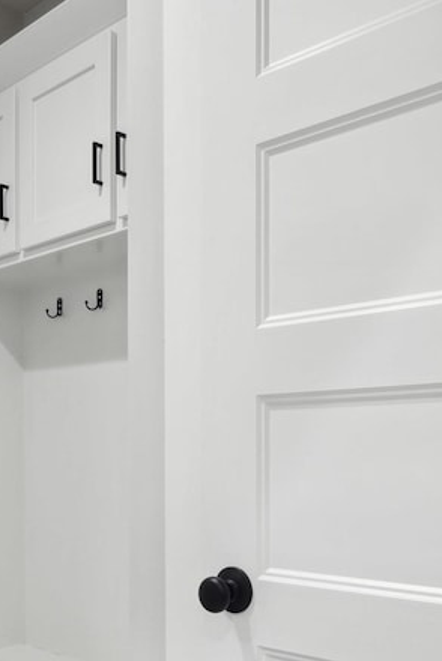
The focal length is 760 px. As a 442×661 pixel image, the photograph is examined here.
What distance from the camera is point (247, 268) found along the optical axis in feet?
3.76

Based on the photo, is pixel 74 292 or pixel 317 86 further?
pixel 74 292

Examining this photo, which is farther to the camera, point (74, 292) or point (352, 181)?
point (74, 292)

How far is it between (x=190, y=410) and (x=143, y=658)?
17.1 inches

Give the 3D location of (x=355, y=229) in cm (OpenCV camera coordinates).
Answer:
(18, -13, 106)

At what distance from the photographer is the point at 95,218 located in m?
2.07

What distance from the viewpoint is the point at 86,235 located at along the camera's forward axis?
6.98 ft

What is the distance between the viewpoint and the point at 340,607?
985 millimetres

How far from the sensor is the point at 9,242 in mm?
2347

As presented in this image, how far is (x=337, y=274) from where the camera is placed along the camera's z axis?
3.50 ft

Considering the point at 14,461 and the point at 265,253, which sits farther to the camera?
the point at 14,461

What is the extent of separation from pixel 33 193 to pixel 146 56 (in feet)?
3.30

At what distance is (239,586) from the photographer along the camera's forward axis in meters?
1.08

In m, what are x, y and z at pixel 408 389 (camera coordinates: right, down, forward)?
(0.24, 0.08, 0.97)

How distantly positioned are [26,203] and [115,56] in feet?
1.62

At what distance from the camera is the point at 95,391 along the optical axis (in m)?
2.45

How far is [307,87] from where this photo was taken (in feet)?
3.68

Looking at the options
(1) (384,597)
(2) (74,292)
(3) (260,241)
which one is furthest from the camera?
(2) (74,292)

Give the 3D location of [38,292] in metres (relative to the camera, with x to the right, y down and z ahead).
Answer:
(-0.65, -0.13, 2.72)

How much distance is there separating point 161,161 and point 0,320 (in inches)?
61.0

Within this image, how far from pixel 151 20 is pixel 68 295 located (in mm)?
1329

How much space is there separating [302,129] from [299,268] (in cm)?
19

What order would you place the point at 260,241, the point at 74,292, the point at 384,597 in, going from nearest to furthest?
the point at 384,597 < the point at 260,241 < the point at 74,292
